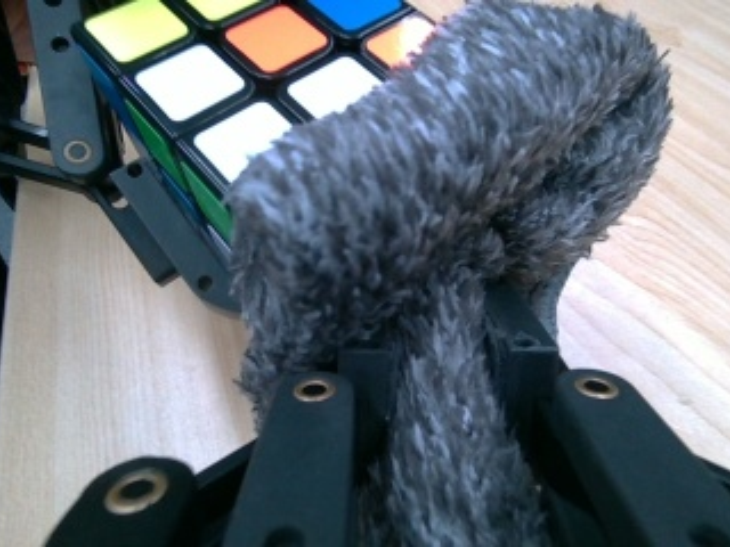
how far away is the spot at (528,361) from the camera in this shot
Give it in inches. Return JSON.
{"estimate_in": 3.0}

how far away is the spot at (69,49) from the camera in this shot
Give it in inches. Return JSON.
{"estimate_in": 4.1}

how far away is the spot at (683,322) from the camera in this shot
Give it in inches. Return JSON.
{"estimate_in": 7.6}

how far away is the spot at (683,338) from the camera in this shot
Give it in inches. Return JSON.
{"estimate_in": 7.5}

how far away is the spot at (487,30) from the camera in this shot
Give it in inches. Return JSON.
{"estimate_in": 3.2}

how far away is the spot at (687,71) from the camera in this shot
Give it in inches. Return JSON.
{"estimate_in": 12.0}

